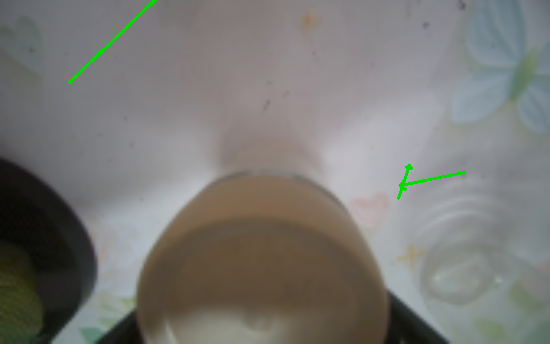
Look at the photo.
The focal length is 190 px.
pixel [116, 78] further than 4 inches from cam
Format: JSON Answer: {"estimate": true}
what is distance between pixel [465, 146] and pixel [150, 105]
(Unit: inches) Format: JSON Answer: {"estimate_in": 10.2}
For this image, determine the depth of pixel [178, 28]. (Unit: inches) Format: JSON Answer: {"estimate_in": 5.4}
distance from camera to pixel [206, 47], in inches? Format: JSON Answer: {"estimate_in": 5.5}
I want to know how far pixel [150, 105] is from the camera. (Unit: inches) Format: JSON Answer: {"estimate_in": 6.0}
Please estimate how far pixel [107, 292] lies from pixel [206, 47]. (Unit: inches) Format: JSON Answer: {"estimate_in": 10.0}
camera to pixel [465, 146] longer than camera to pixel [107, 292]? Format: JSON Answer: {"estimate": false}
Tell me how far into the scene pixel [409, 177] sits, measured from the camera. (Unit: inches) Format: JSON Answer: {"estimate_in": 6.5}
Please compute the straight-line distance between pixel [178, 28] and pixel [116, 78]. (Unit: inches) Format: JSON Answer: {"estimate_in": 2.4}
